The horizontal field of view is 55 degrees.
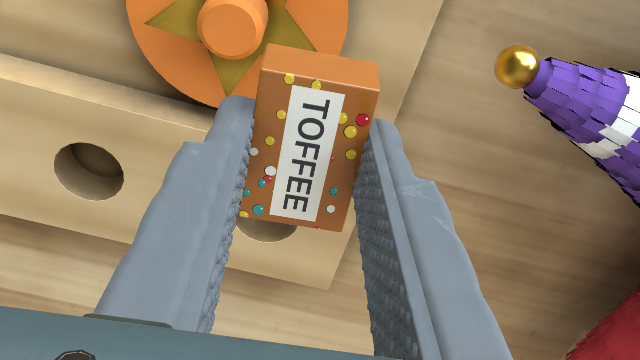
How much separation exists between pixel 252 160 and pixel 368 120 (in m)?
0.039

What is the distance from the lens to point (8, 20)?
0.314 metres

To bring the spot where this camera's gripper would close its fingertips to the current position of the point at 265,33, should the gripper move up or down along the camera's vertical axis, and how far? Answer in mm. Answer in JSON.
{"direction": "up", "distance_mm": 58}

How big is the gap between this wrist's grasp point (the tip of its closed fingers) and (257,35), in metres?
0.086

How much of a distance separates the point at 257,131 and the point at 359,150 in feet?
0.106

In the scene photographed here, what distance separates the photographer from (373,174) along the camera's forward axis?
17.0cm

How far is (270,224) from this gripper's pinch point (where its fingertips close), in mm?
172

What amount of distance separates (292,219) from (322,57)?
5.6 centimetres

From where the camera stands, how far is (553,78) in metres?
0.264

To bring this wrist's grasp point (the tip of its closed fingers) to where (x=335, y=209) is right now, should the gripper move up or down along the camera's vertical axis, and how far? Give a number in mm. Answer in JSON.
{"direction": "down", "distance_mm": 23}

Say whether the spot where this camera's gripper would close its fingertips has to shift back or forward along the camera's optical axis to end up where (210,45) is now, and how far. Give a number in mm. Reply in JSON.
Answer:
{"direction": "forward", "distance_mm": 69}

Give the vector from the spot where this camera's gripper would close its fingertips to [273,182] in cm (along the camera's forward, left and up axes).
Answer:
(-0.7, 1.0, -1.4)

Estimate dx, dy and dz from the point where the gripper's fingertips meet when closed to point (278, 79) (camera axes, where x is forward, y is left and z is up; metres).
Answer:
(-0.028, 0.007, 0.016)

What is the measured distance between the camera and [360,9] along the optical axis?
11.98 inches

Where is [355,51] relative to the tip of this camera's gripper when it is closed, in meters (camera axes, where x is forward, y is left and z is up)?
(0.109, -0.023, 0.053)

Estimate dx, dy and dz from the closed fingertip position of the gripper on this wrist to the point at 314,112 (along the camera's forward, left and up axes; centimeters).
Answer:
(-2.2, -0.3, 0.7)

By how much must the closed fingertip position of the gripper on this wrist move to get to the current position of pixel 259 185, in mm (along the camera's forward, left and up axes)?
(-6, 15, -15)

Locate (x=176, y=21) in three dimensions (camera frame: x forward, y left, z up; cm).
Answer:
(29.5, 6.9, 7.6)

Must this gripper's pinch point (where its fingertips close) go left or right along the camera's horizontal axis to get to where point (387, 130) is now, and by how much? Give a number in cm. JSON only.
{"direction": "right", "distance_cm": 2.6}

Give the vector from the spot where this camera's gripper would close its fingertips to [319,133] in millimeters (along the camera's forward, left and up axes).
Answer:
(-18, -5, 1)
